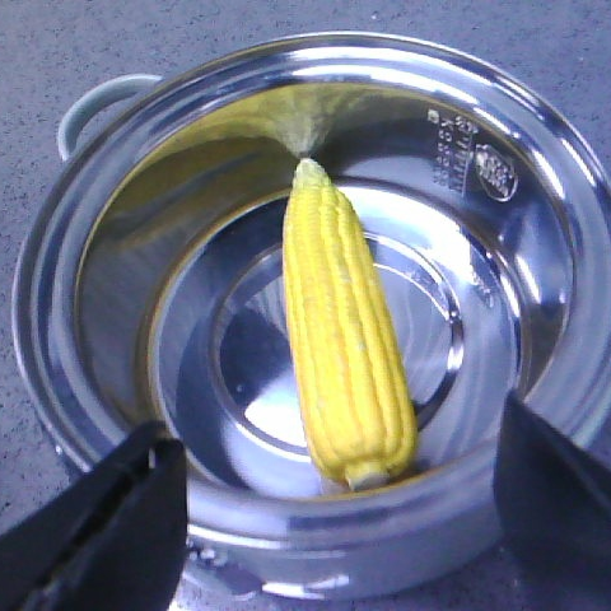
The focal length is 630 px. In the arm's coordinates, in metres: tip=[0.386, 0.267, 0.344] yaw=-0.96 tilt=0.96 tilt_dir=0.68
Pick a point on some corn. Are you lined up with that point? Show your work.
Corn: at (349, 372)
Where the gripper would land if lowered straight down: (371, 563)
Gap right in the picture ~ -0.007 m
Gap up in the picture ~ 0.078 m
Picture right, in the arm's axes = (cos(yaw), sin(yaw)) = (cos(-0.96), sin(-0.96)) = (0.574, -0.819)
Picture up, in the arm's axes = (-sin(yaw), cos(yaw)) = (0.819, 0.574)
Move = gap right * picture right + gap up * picture up = -0.007 * (0.574, -0.819) + 0.078 * (0.819, 0.574) = (0.060, 0.051) m
New position = tip + move = (0.386, 0.267) + (0.060, 0.051) = (0.446, 0.318) m
Length of the move = sqrt(0.060**2 + 0.051**2) = 0.079 m
Lined up (within 0.02 m)? 0.079 >= 0.02, so no
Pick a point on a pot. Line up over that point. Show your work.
Pot: at (148, 298)
Where the gripper would land if lowered straight down: (371, 563)
Gap right in the picture ~ -0.107 m
Gap up in the picture ~ 0.133 m
Picture right, in the arm's axes = (cos(yaw), sin(yaw)) = (cos(-0.96), sin(-0.96)) = (0.574, -0.819)
Picture up, in the arm's axes = (-sin(yaw), cos(yaw)) = (0.819, 0.574)
Move = gap right * picture right + gap up * picture up = -0.107 * (0.574, -0.819) + 0.133 * (0.819, 0.574) = (0.048, 0.164) m
New position = tip + move = (0.386, 0.267) + (0.048, 0.164) = (0.434, 0.431) m
Length of the move = sqrt(0.048**2 + 0.164**2) = 0.171 m
Lined up before moving (within 0.02 m)? 0.171 >= 0.02, so no
